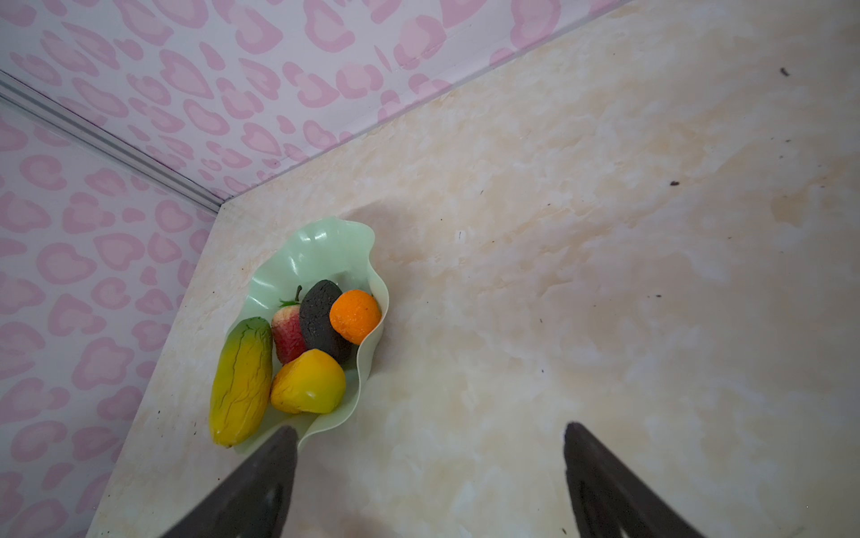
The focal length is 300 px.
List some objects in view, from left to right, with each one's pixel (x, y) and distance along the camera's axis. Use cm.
1. yellow green papaya: [239, 397], 26.6 cm
2. red strawberry: [286, 334], 32.2 cm
3. yellow mango: [314, 382], 23.6 cm
4. dark avocado: [317, 332], 29.4 cm
5. light green bowl: [338, 251], 34.1 cm
6. orange fruit: [355, 314], 27.0 cm

